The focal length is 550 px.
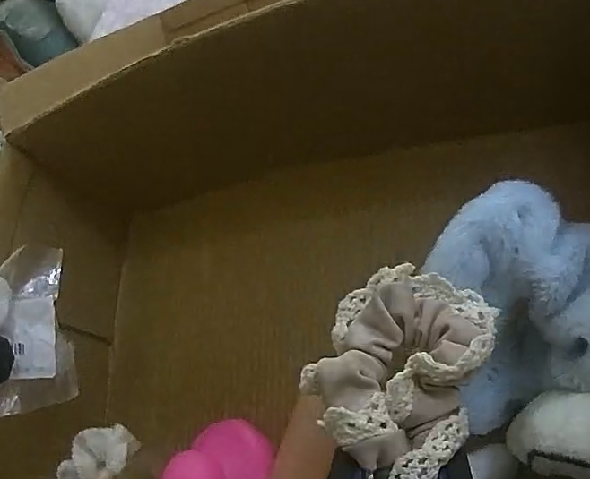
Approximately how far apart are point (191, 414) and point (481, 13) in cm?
21.6

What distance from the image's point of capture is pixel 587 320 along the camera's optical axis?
0.13m

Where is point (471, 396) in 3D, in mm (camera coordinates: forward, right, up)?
(167, 57, -51)

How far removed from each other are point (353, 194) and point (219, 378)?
0.356 ft

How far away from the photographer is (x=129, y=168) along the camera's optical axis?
0.29 m

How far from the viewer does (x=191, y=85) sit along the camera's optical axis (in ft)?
0.75

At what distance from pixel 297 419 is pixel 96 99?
166mm

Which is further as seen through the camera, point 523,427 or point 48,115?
point 48,115

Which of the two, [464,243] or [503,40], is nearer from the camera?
[464,243]

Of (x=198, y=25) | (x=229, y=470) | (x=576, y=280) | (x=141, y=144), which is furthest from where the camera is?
(x=198, y=25)

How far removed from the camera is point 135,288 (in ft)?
1.03

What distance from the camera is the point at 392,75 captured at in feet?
0.70

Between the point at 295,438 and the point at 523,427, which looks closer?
the point at 523,427

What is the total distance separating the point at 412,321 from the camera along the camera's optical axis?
122 millimetres

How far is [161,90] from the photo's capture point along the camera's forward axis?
23.1 cm

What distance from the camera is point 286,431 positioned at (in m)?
0.23

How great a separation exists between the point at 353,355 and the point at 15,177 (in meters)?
0.22

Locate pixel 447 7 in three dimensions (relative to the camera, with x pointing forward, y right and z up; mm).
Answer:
(177, 49, 83)

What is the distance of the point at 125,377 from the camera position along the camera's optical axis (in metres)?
0.29

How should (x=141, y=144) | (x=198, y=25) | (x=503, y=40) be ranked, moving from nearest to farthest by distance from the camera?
(x=503, y=40) < (x=141, y=144) < (x=198, y=25)

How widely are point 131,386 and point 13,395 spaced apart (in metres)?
0.11

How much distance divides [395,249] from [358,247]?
1.8 centimetres

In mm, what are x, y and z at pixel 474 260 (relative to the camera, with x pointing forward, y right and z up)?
(153, 51, -5)
